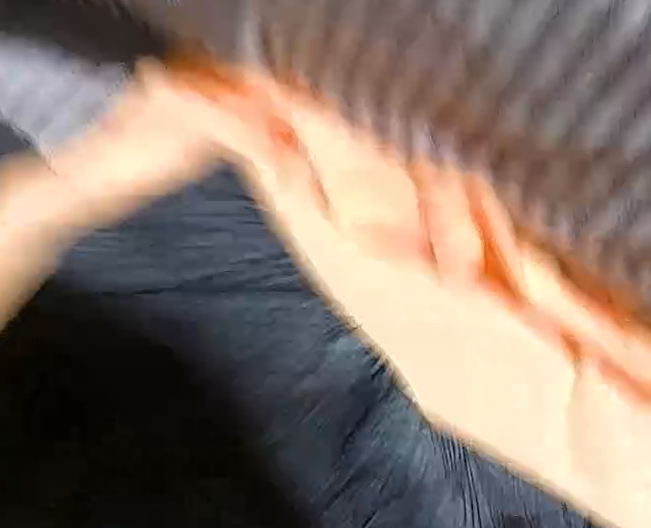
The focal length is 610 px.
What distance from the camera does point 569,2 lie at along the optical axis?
0.168m

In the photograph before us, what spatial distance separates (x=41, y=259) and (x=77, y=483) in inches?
3.10

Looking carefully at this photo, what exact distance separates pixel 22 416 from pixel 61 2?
7.28 inches

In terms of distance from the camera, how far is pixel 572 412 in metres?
0.237

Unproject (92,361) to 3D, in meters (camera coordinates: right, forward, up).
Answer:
(-0.079, 0.195, -0.031)

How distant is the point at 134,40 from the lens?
9.71 inches

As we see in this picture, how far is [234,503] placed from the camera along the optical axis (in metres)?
0.189

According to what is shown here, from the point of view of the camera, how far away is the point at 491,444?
0.732 feet

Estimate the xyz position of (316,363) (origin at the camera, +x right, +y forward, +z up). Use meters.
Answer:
(-0.003, 0.217, -0.035)

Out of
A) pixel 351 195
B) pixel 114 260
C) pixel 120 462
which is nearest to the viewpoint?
pixel 120 462

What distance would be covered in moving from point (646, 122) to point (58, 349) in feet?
0.690

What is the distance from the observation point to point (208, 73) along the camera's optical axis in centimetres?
24.8

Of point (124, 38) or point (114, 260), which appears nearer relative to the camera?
point (114, 260)

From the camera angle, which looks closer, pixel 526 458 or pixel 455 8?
pixel 455 8

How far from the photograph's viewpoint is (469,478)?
210mm

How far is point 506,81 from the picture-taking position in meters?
0.198

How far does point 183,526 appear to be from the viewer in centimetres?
18.1

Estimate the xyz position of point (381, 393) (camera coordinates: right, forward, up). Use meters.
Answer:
(0.020, 0.218, -0.047)

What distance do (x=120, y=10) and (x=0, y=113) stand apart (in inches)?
2.64

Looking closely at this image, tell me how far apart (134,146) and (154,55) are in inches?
1.78

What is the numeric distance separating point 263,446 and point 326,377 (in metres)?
0.034

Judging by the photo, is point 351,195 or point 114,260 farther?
point 351,195

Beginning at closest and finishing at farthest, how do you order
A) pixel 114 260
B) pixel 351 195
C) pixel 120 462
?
pixel 120 462
pixel 114 260
pixel 351 195
